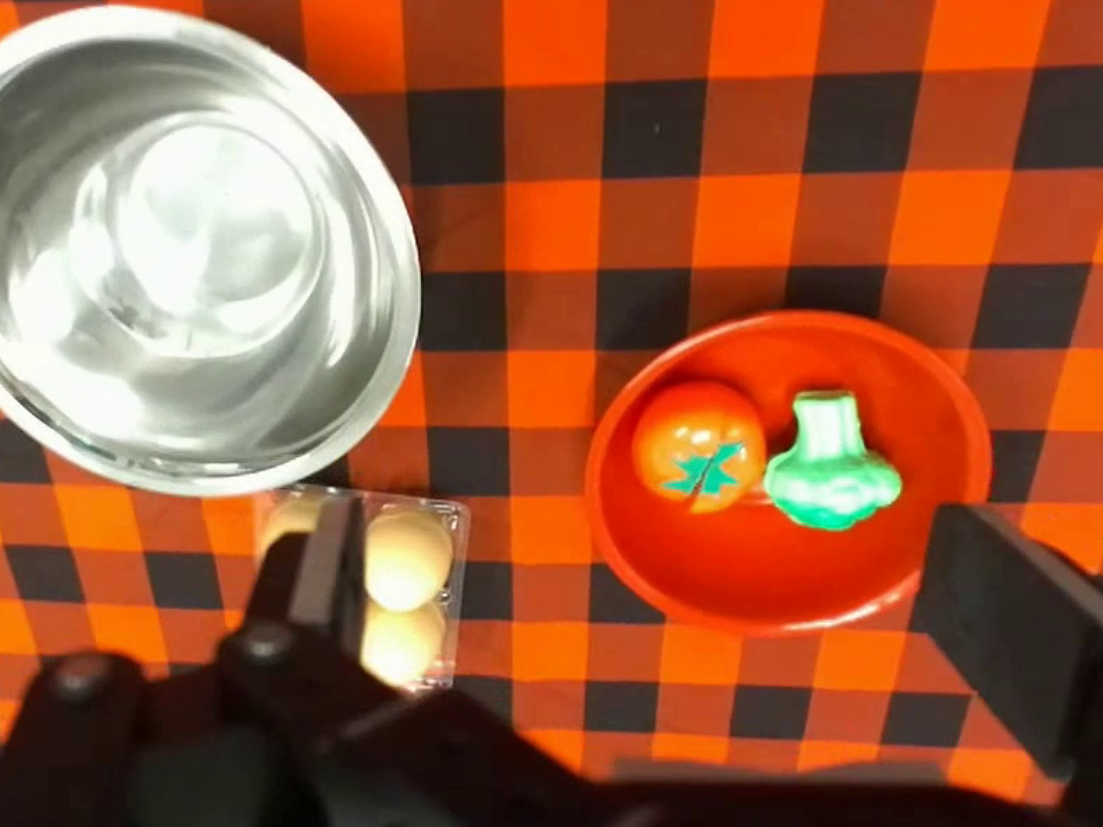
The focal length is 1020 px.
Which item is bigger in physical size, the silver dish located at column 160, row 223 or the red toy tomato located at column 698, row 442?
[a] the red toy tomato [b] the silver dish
b
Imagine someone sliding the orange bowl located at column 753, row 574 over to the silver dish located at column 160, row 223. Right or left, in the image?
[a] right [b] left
b
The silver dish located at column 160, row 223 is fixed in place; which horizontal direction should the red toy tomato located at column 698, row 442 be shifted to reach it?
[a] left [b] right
a
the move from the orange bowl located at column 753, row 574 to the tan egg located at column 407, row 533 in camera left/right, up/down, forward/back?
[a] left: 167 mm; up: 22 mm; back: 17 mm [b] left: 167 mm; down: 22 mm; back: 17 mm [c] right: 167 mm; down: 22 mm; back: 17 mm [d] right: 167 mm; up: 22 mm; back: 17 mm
a
